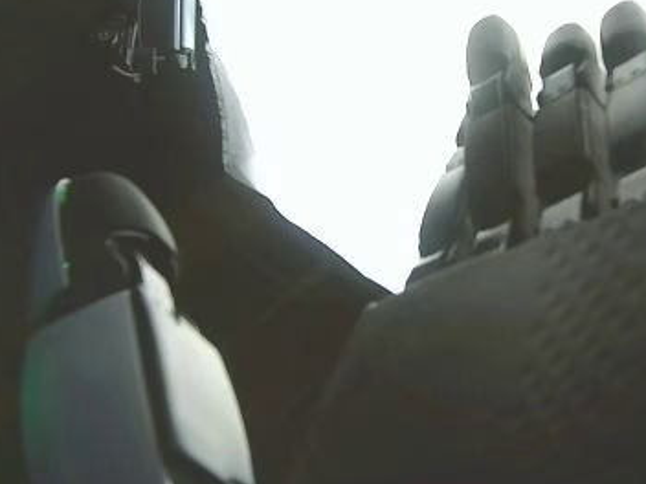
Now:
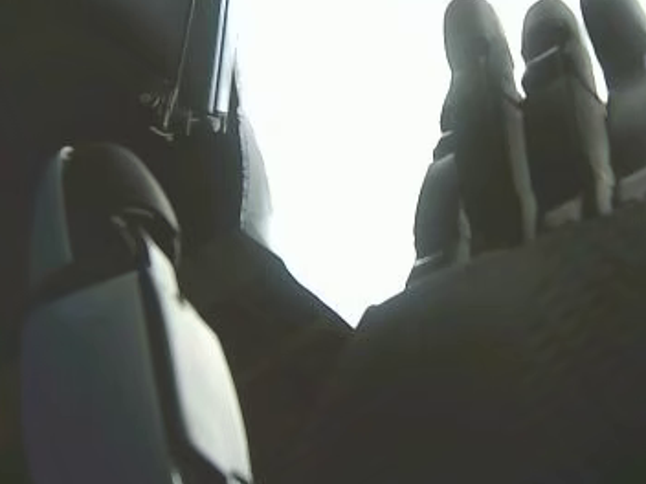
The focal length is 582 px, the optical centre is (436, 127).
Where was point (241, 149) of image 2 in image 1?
[214, 88]
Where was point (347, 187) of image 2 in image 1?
[324, 117]
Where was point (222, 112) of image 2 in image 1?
[189, 49]
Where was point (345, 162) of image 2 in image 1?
[319, 90]
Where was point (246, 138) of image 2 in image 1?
[218, 76]
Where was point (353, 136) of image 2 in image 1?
[324, 62]
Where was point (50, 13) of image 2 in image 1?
out of view
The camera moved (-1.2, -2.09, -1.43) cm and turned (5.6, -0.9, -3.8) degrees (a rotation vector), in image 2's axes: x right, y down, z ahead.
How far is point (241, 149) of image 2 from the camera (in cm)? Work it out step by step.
Same point in image 1: (214, 88)
Lens distortion: small
Without the rotation = (214, 88) rotated by (-5.6, 0.9, 3.8) degrees = (226, 131)
Shift in y = 131 - 149 = -18 px
Pixels from centre = 131 - 127 = 4 px
Depth = (focal length * move down - pixels from centre * move ahead) / shift = (582 * (-2.09) - 4 * (-1.43)) / (-18) = (-1216.38 - (-5.72)) / (-18) = -1210.66 / (-18) = 67.3 cm
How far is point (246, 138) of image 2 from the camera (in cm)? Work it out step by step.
Same point in image 1: (218, 76)
Lens distortion: small
Without the rotation = (218, 76) rotated by (-5.6, 0.9, 3.8) degrees = (231, 119)
Shift in y = 119 - 138 = -19 px
Pixels from centre = 119 - 127 = -8 px
Depth = (focal length * move down - pixels from centre * move ahead) / shift = (582 * (-2.09) - (-8) * (-1.43)) / (-19) = (-1216.38 - 11.44) / (-19) = -1227.82 / (-19) = 64.6 cm
